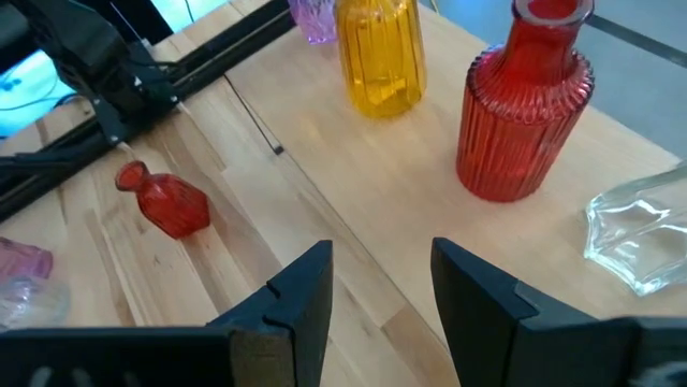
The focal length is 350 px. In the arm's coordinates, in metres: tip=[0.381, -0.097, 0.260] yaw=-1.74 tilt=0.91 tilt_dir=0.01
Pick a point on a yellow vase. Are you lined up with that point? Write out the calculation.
Yellow vase: pixel (378, 23)
Where the gripper would land if lowered straight down: (423, 351)
Error right in the picture ~ -0.001 m
Error up in the picture ~ 0.168 m
Picture right, in the arm's axes = (cos(yaw), sin(yaw)) = (cos(-1.74), sin(-1.74)) = (-0.168, -0.986)
Picture up, in the arm's axes = (-sin(yaw), cos(yaw)) = (0.986, -0.168)
Move = error right * picture right + error up * picture up = -0.001 * (-0.168, -0.986) + 0.168 * (0.986, -0.168) = (0.166, -0.027) m
New position = tip + move = (0.381, -0.097) + (0.166, -0.027) = (0.547, -0.124) m
Length of the move = sqrt(0.166**2 + (-0.027)**2) = 0.168 m
Lined up (within 0.02 m)? 0.168 >= 0.02, so no
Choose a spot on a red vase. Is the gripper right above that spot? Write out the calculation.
Red vase: pixel (530, 76)
Where the gripper would land if lowered straight down: (423, 351)
Error right in the picture ~ 0.068 m
Error up in the picture ~ 0.088 m
Picture right, in the arm's axes = (cos(yaw), sin(yaw)) = (cos(-1.74), sin(-1.74)) = (-0.168, -0.986)
Picture up, in the arm's axes = (-sin(yaw), cos(yaw)) = (0.986, -0.168)
Move = error right * picture right + error up * picture up = 0.068 * (-0.168, -0.986) + 0.088 * (0.986, -0.168) = (0.075, -0.082) m
New position = tip + move = (0.381, -0.097) + (0.075, -0.082) = (0.456, -0.179) m
Length of the move = sqrt(0.075**2 + (-0.082)**2) = 0.111 m
Lined up (within 0.02 m)? 0.111 >= 0.02, so no
